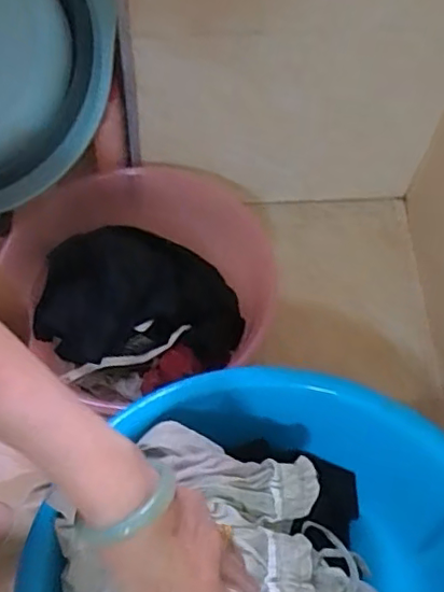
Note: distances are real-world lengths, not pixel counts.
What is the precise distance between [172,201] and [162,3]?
0.230 metres

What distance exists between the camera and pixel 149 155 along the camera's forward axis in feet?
3.082

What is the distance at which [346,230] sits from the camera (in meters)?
0.991

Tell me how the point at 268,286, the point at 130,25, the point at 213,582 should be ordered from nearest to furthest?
the point at 213,582 → the point at 130,25 → the point at 268,286

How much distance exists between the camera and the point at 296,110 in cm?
84.4

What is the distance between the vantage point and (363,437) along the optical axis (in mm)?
704

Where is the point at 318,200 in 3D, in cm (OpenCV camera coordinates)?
(14.1, -13.5, 99.8)

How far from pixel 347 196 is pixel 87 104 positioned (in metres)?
0.409

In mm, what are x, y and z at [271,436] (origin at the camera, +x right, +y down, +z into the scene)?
(58, 166, 732)

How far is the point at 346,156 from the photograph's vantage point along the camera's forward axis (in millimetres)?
895

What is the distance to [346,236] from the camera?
98.9 centimetres

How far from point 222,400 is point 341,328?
293 mm

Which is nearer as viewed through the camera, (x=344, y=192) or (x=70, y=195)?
(x=70, y=195)

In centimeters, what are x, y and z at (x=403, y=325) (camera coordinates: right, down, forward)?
(25.5, 4.7, 92.3)

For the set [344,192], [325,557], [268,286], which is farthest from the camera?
[344,192]

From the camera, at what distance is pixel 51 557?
0.565 metres

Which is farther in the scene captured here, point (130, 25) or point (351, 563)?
point (130, 25)

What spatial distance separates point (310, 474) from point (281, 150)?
18.00 inches

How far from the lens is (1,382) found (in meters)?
0.338

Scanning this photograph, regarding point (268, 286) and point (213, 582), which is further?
point (268, 286)

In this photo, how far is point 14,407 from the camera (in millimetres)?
337

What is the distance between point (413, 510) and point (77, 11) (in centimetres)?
70.7

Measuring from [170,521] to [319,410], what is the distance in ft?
1.227
